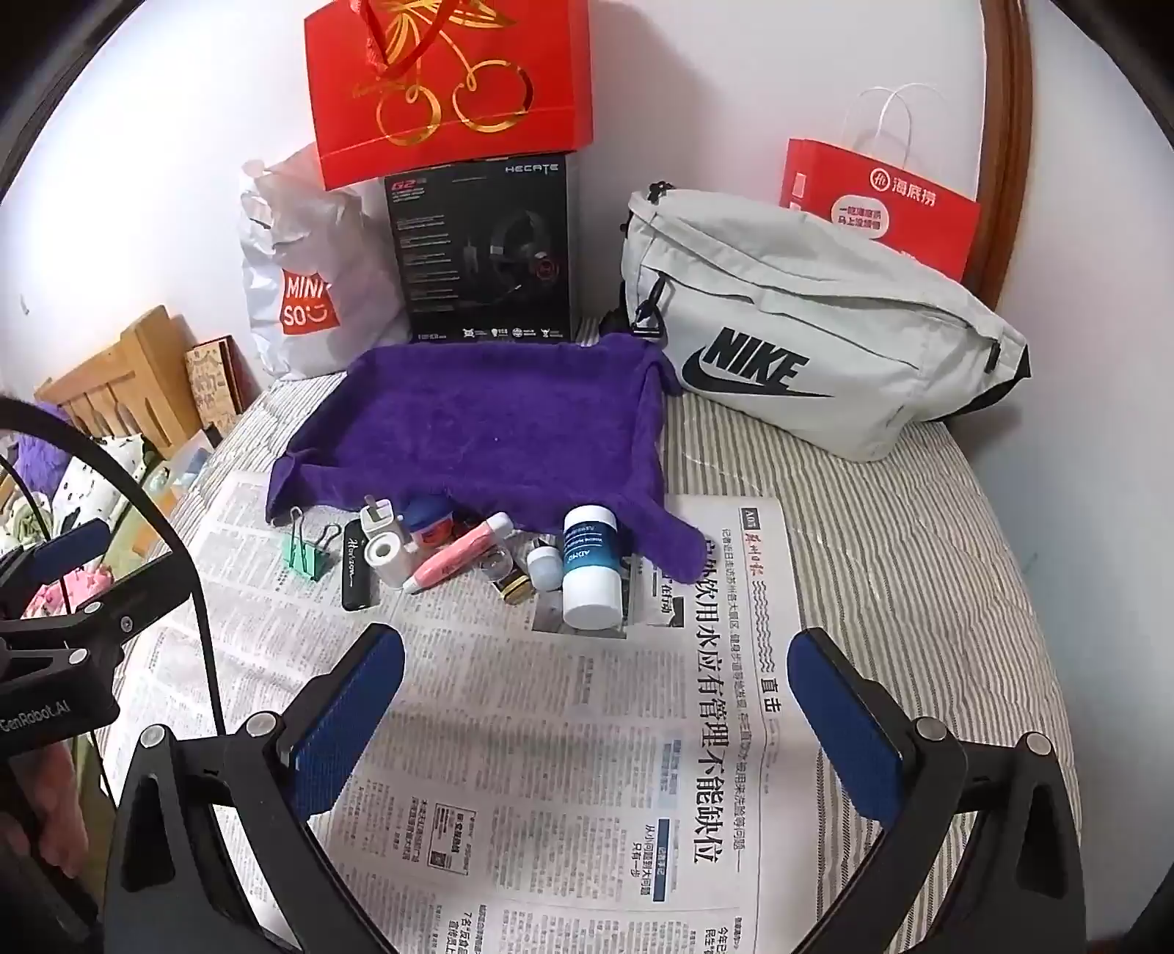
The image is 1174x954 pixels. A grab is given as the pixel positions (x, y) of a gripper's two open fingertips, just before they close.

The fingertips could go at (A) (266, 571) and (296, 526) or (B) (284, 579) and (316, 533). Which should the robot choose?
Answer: B

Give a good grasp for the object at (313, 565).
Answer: [[287, 538], [329, 568]]

